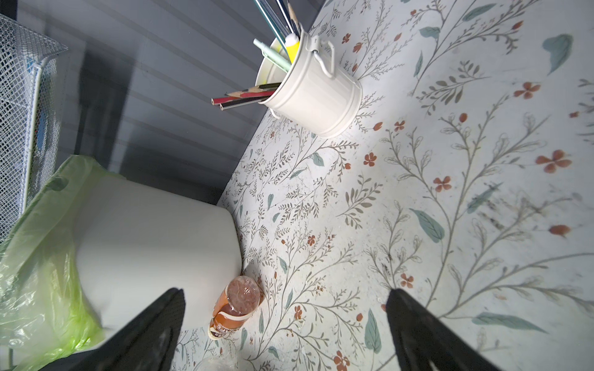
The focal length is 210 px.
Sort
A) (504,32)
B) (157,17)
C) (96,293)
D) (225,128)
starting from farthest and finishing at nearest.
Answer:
(225,128)
(157,17)
(96,293)
(504,32)

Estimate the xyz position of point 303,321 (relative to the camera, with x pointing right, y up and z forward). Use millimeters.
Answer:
(22, -169, 268)

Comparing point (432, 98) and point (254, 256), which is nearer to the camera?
point (432, 98)

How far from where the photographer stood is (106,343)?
0.065m

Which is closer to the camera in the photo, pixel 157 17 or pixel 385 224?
pixel 385 224

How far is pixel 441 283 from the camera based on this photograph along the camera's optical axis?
16.8 centimetres

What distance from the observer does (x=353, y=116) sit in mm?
281

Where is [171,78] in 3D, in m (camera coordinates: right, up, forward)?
(-0.242, 0.203, 0.439)

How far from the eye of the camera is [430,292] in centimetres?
17.2

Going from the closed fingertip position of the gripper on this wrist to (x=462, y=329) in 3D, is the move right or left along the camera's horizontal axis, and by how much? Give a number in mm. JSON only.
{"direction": "right", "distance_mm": 130}

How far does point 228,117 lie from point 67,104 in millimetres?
305

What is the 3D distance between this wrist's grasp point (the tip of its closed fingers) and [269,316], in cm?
26.9

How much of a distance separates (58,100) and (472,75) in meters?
0.567

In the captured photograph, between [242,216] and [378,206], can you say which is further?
[242,216]

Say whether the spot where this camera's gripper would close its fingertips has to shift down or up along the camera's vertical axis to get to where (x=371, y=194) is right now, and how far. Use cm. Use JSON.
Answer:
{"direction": "up", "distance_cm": 3.6}

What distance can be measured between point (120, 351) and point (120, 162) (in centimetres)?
56.6

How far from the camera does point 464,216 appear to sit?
0.167 metres

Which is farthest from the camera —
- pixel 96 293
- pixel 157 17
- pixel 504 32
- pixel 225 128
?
pixel 225 128

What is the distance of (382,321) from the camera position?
196 mm

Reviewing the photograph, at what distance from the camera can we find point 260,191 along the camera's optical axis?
0.437 metres

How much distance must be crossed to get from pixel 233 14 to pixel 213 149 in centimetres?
28.9

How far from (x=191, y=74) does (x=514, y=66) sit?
494 millimetres

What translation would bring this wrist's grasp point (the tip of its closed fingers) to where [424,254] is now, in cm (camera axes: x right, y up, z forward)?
(12.2, -1.0, 8.8)

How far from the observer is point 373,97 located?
26.7 centimetres

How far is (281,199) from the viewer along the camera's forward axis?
1.224 ft

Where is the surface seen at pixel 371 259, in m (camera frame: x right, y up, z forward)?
(0.089, -0.077, 0.218)

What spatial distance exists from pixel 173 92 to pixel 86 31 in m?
0.150
